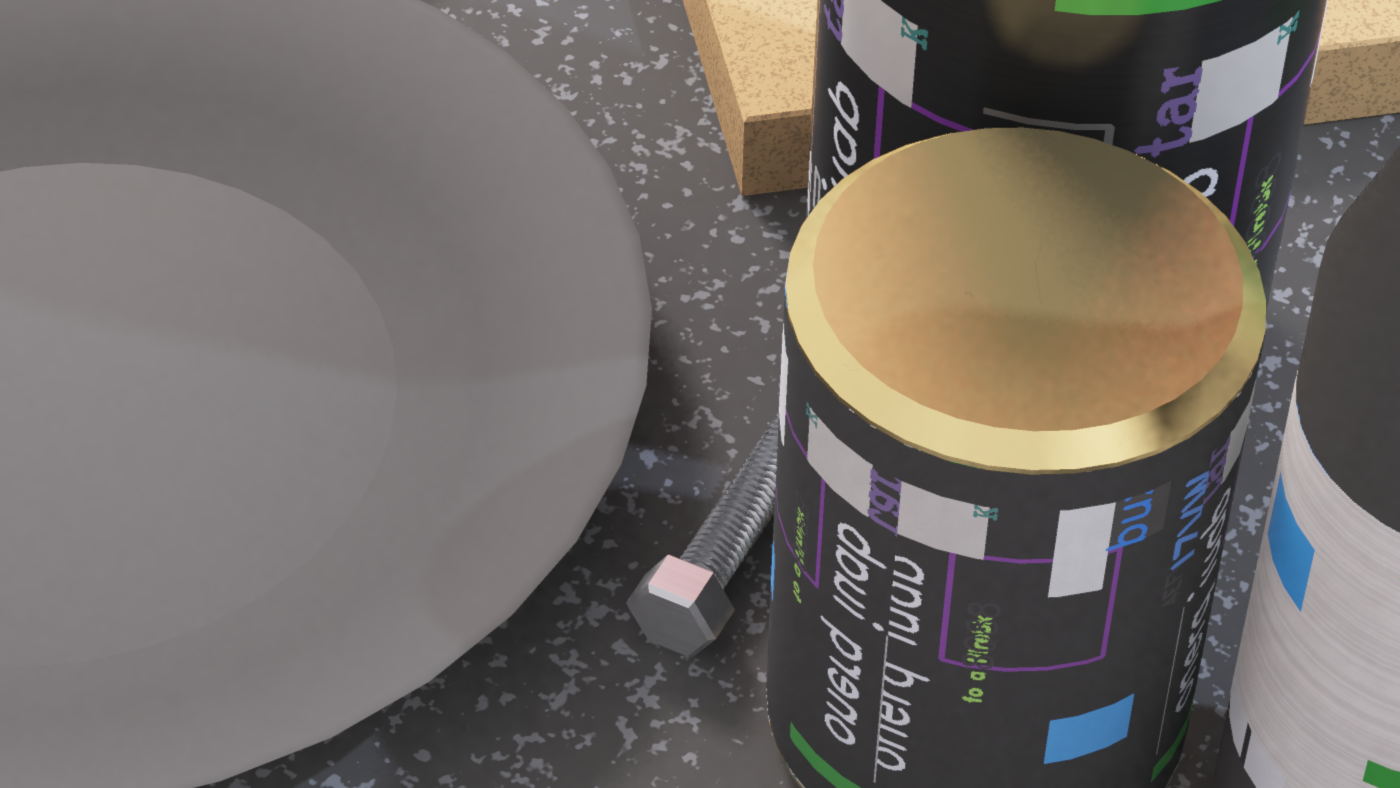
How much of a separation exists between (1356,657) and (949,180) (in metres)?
0.098

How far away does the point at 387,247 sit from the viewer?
0.670 meters

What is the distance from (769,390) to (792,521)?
0.112 meters

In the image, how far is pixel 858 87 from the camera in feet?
1.905

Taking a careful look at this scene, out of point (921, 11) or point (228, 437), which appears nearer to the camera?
point (921, 11)

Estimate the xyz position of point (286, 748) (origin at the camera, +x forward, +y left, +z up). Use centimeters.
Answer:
(56.3, 6.9, -5.9)

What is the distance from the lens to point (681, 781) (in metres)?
0.590

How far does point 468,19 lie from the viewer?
0.727m

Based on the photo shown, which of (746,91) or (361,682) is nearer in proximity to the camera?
(361,682)

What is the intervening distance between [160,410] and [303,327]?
1.33 inches

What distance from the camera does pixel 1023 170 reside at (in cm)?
53.6

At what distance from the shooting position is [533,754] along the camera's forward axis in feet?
1.947

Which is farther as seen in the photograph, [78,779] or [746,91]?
[746,91]

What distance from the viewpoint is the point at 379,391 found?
2.122 feet

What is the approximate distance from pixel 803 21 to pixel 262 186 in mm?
115

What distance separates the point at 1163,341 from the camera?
1.677 ft

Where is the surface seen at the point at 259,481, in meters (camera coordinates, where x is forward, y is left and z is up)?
(0.631, 0.082, -0.016)
